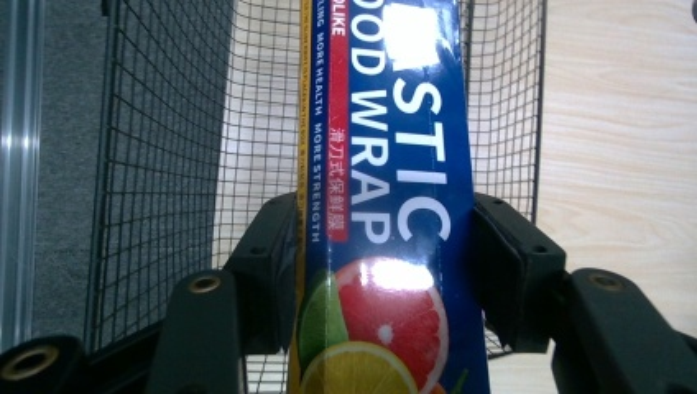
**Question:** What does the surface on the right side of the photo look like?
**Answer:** Pale wood grain

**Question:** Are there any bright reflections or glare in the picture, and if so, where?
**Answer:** Yes, white glare on the glossy box

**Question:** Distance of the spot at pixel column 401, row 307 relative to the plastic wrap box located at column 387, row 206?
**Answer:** around 2.4 cm

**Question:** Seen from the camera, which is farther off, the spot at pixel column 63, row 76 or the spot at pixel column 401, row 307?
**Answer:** the spot at pixel column 63, row 76

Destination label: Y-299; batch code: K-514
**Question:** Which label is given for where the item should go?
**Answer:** The item should go to Y-299.

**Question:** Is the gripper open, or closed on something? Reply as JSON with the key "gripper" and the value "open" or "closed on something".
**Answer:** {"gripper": "closed on something"}

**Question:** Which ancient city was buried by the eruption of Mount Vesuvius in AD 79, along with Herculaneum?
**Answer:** Pompeii

